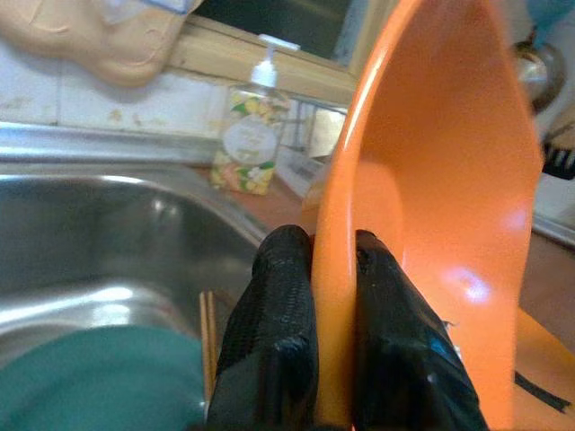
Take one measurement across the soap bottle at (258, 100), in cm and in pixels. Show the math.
True size ~ 18.0 cm
Edge pixels: (238, 190), (273, 37)
Size in pixels = sqrt((273 - 238)**2 + (190 - 37)**2) = 157 px
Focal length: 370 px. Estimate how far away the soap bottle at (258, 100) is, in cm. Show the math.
Depth = focal length * true size / size in pixels = 370 * 18.0 / 157 = 42.4 cm
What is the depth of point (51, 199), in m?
0.347
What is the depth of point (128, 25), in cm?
38.8
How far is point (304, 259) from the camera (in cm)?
7.4
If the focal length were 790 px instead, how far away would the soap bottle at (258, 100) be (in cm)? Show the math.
Depth = focal length * true size / size in pixels = 790 * 18.0 / 157 = 90.6 cm
